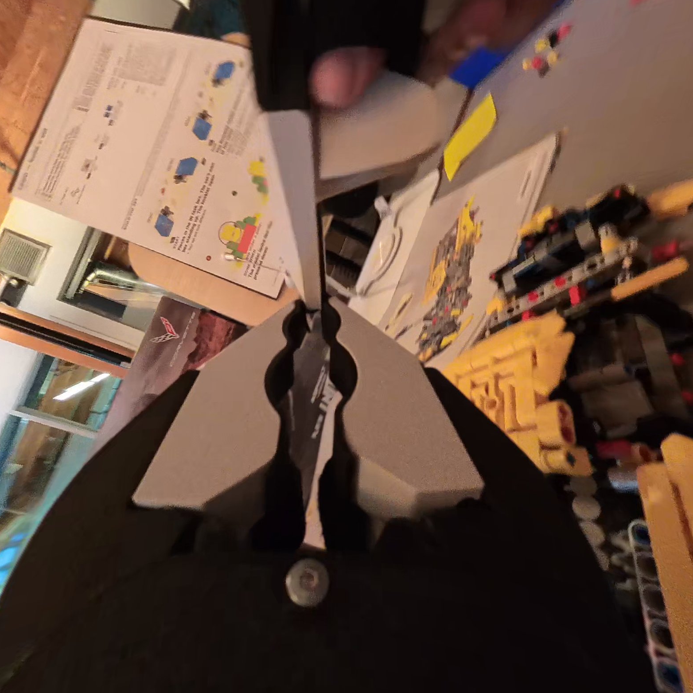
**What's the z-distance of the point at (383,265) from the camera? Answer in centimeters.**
51.9 cm.

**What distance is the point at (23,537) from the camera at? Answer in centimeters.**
352.6 cm.

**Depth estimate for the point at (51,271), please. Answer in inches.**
124.5 in.

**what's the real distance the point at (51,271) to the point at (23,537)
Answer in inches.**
110.1 in.

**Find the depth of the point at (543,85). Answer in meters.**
0.330 m.

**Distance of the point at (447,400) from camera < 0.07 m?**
No.

